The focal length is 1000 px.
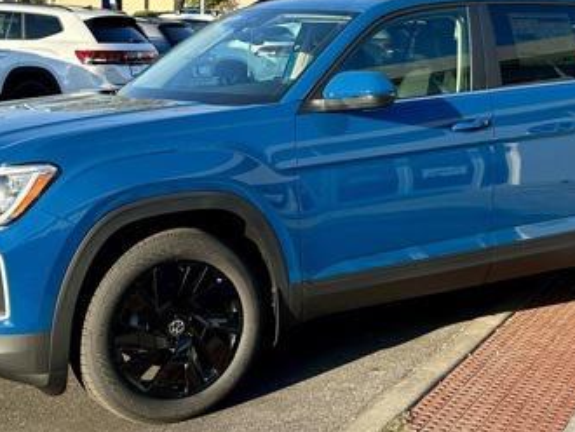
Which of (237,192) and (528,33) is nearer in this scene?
(237,192)

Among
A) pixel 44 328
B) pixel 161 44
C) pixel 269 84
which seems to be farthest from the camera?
pixel 161 44

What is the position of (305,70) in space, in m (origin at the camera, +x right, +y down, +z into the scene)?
(0.08, -0.64, 4.41)

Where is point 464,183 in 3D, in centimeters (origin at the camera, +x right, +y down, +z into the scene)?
(84, -15, 472)

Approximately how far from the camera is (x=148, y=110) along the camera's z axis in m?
4.32

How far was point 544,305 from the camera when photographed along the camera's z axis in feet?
19.1

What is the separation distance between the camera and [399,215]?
4.54 m

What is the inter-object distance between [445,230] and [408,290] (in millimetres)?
330

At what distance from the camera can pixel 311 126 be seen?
4.27m

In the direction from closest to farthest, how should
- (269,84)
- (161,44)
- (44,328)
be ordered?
(44,328) → (269,84) → (161,44)

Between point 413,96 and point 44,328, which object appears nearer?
point 44,328

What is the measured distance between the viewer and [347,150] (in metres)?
4.34

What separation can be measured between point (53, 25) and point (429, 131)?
9498 millimetres

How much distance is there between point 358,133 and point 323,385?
1188 mm

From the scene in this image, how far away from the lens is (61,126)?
406 cm

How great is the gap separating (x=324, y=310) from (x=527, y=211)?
4.09ft

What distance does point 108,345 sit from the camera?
3.95m

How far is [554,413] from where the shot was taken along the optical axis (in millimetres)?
4198

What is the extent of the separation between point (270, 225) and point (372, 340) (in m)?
1.36

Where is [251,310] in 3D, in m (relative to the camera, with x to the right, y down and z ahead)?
(-0.15, 0.40, 4.25)

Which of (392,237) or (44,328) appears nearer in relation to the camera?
(44,328)

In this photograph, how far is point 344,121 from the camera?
433 cm

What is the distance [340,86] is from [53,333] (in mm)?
1553
